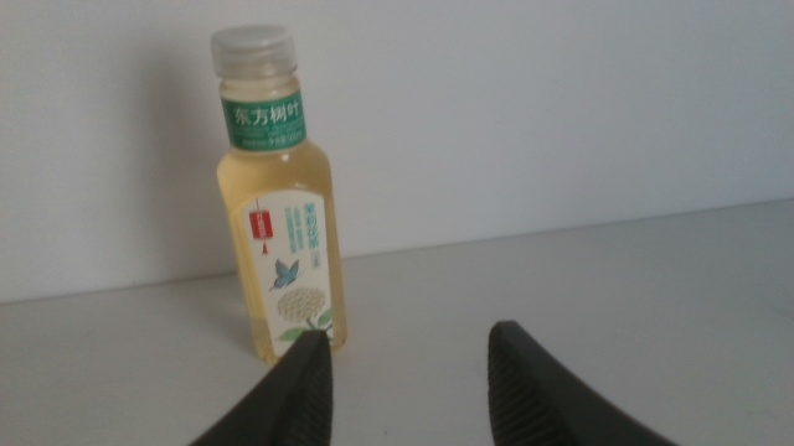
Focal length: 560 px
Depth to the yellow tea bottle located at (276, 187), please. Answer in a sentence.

Along the camera's viewing axis, the yellow tea bottle located at (276, 187) is 0.316 metres out.

